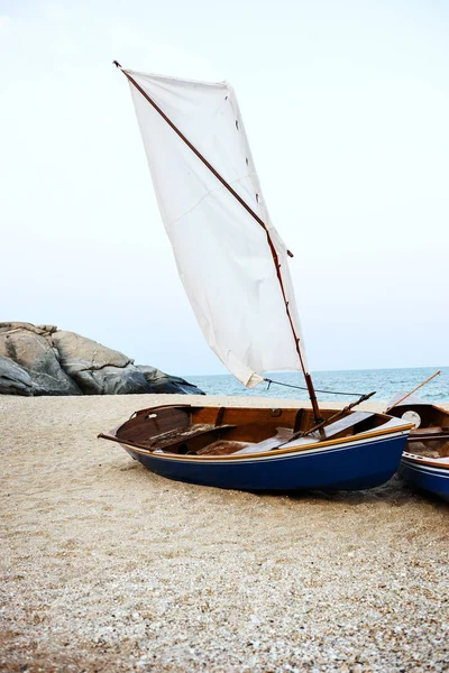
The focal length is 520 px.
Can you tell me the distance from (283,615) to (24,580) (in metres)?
2.07

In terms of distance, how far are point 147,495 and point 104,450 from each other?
3495 mm

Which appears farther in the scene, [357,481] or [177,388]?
[177,388]

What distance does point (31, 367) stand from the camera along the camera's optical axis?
73.2ft

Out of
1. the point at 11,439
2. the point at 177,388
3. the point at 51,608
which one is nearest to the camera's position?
the point at 51,608

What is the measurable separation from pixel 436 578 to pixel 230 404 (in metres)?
13.9

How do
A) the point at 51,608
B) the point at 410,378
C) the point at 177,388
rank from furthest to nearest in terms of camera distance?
the point at 410,378
the point at 177,388
the point at 51,608

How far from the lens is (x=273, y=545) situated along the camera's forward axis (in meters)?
4.98

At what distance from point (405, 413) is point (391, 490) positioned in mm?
1713

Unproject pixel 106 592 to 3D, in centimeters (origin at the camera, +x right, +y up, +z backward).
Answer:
(-88, -191, -390)

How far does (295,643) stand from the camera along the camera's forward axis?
3.14 metres

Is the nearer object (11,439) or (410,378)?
(11,439)

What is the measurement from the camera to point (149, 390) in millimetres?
25141

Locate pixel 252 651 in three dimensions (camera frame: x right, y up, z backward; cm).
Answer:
(16, -183, -305)

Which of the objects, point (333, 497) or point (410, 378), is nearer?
point (333, 497)

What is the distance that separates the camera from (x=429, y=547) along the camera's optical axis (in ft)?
15.8

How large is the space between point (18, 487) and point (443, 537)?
217 inches

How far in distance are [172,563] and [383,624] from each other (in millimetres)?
1870

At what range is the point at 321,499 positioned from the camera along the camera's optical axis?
632 centimetres

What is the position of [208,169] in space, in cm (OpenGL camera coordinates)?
(-23, 240, -755)

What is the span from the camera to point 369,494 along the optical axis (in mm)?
6590

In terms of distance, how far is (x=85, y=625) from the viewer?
337 cm

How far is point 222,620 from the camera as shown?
11.4 feet
